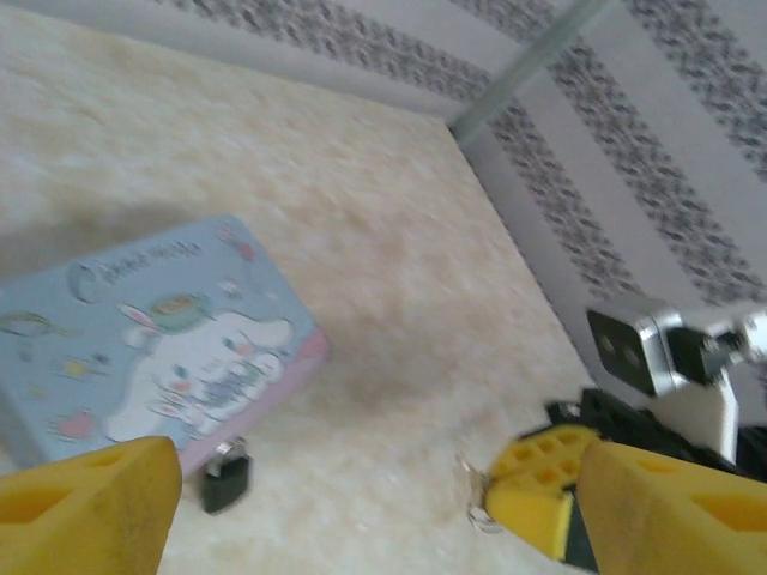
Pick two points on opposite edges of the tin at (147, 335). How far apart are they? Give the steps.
Physical size ≈ 13.4 cm
Endpoints: (120, 246), (190, 473)
Size in the image = sqrt((190 - 120)^2 + (473 - 246)^2) = 238 px
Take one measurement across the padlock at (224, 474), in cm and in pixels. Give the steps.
Physical size ≈ 2.9 cm
Endpoints: (203, 472), (248, 478)
Size in the image = sqrt((248 - 203)^2 + (478 - 472)^2) = 45 px
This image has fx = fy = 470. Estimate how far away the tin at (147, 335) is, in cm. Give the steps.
Distance from the camera = focal length * physical size / size in the image = 470 * 13.4 / 238 = 26.5 cm
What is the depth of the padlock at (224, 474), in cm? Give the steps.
Distance from the camera = focal length * physical size / size in the image = 470 * 2.9 / 45 = 30.3 cm
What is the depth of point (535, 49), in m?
0.778
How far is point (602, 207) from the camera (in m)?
0.746
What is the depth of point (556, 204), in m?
0.797
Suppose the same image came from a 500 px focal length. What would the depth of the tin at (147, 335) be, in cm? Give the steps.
Distance from the camera = focal length * physical size / size in the image = 500 * 13.4 / 238 = 28.2 cm
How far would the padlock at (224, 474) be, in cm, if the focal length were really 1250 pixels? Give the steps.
Distance from the camera = focal length * physical size / size in the image = 1250 * 2.9 / 45 = 80.6 cm
